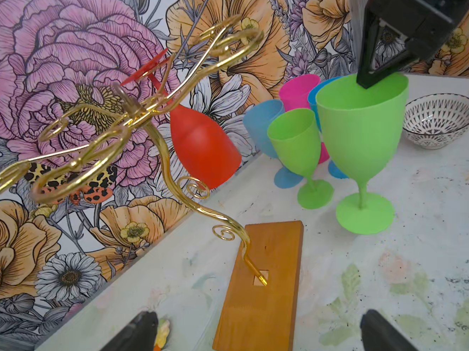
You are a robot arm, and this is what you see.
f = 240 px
In this image, how far are the gripper's fingertips from the rack located at (x=260, y=298)?
30.5 cm.
